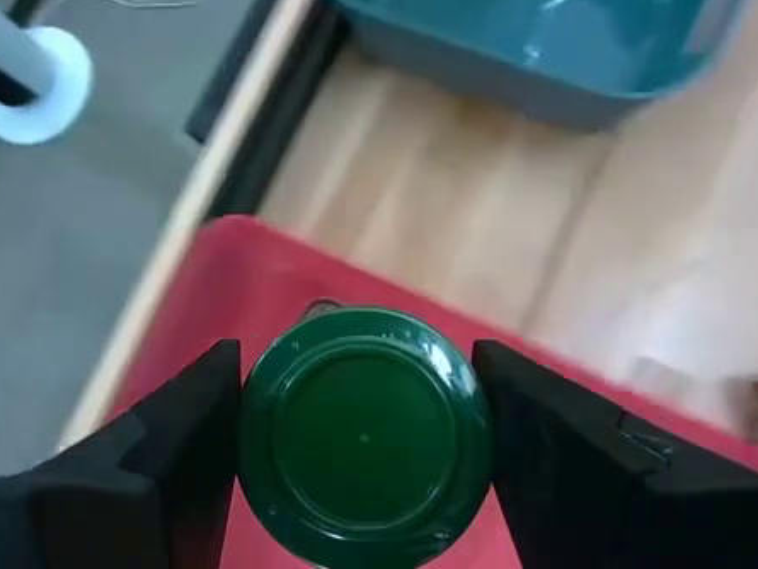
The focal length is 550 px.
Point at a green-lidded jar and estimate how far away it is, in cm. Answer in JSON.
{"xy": [367, 459], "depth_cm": 8.9}
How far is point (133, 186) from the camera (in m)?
1.144
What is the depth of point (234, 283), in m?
0.264
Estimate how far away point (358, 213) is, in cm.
27.2
